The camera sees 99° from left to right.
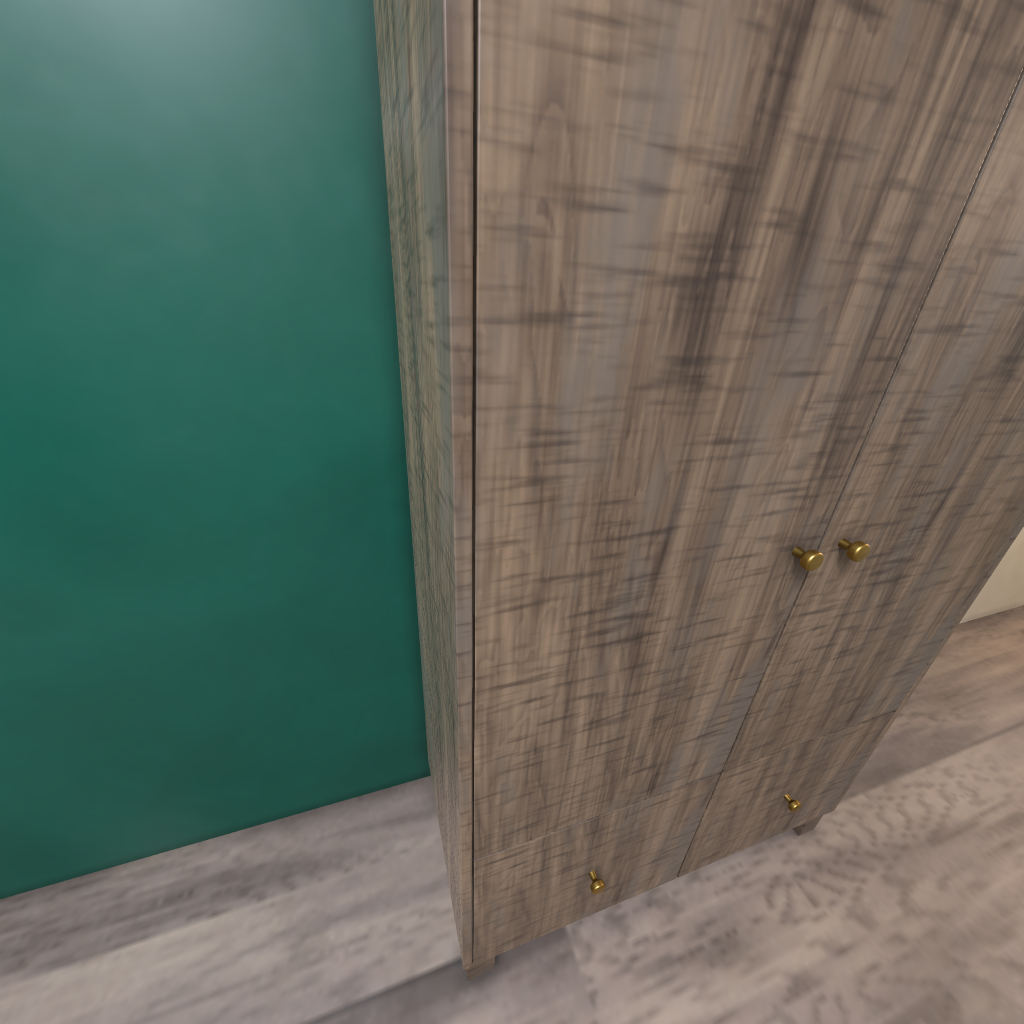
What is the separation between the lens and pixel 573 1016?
0.874 meters

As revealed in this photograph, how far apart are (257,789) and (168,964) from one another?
321mm

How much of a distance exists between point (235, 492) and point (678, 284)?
755mm

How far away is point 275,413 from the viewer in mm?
725

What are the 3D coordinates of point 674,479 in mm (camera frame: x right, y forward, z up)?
(169, 454, 34)

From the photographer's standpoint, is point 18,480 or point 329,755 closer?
point 18,480

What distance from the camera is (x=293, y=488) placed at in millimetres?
789

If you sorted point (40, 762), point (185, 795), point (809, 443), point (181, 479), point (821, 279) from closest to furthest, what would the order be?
point (821, 279)
point (809, 443)
point (181, 479)
point (40, 762)
point (185, 795)

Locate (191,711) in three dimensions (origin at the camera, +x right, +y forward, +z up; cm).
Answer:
(-68.6, 93.2, -42.7)

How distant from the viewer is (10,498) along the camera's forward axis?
0.663m

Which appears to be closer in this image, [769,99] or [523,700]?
[769,99]

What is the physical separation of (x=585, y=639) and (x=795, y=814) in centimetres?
100.1

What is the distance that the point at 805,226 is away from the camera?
37.2cm

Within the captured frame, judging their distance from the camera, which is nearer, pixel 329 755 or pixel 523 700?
pixel 523 700

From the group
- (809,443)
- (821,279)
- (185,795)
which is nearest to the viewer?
(821,279)

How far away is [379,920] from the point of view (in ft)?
3.257

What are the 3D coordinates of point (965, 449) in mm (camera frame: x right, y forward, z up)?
(621, 596, 86)

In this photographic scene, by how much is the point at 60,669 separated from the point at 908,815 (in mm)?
2099

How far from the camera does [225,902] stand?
1.009 metres

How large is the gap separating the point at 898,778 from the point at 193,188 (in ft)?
7.152

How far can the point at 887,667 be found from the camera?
0.842 meters

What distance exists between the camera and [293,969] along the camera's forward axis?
36.09 inches

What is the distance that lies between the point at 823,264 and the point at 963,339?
0.839 ft
